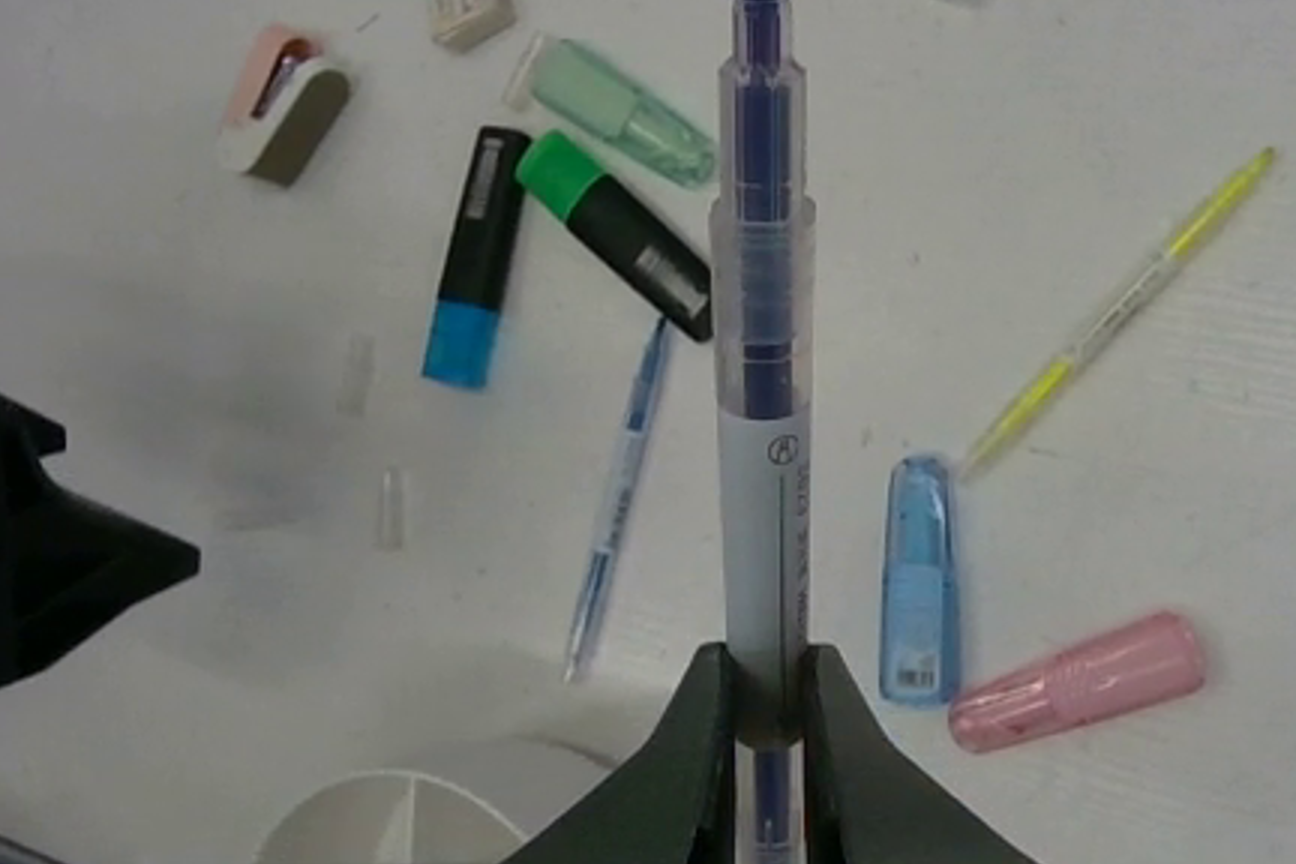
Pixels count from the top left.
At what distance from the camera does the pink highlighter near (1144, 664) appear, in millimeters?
376 millimeters
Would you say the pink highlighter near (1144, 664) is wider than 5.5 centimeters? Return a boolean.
false
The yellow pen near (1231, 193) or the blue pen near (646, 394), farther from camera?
the blue pen
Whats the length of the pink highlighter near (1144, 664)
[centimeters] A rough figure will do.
9 centimeters
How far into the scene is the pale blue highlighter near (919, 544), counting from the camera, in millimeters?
405 millimeters
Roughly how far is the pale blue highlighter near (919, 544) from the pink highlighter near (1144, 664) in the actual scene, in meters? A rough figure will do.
0.08 meters
